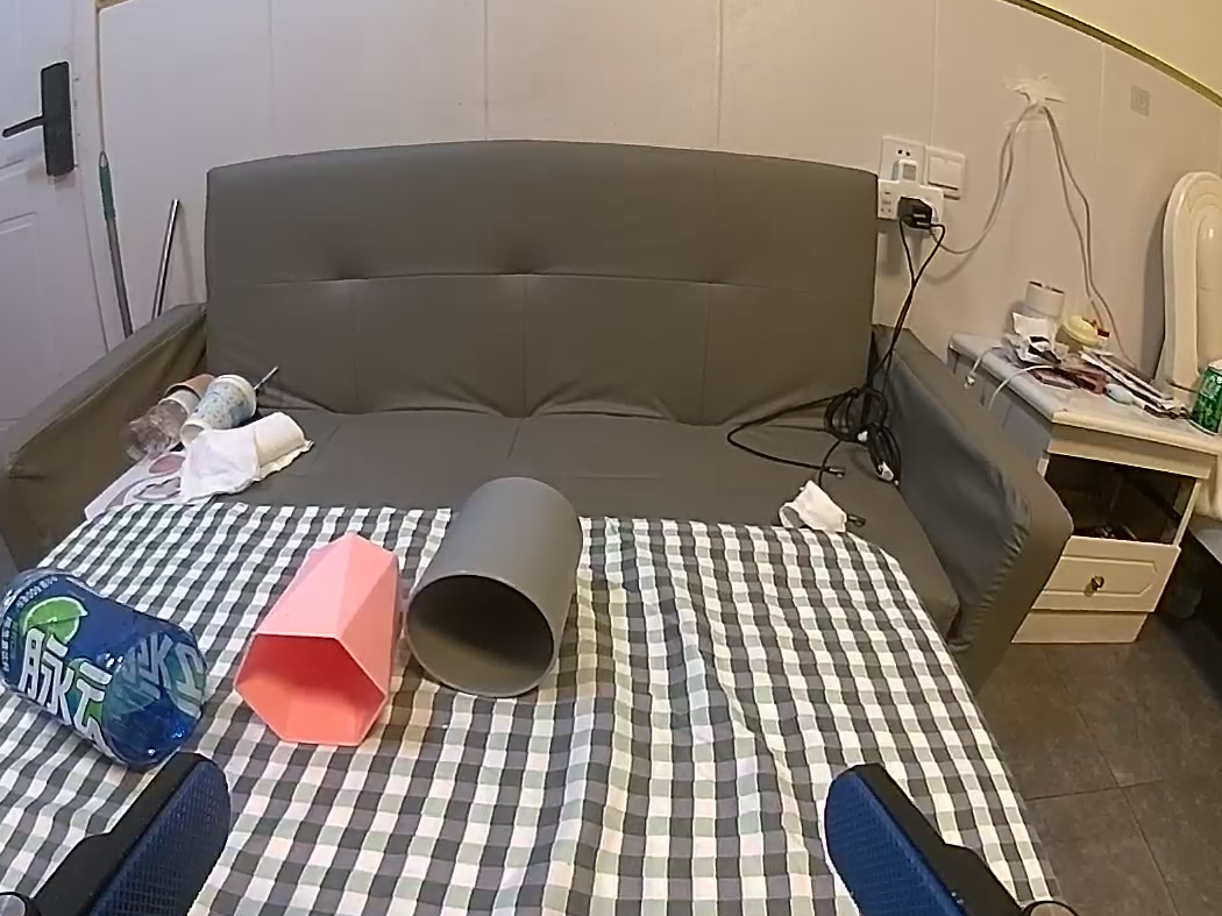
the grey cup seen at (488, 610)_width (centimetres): 6.5
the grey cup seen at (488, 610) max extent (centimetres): 11.1
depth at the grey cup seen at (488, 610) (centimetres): 37.5
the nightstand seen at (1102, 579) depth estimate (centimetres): 100.4
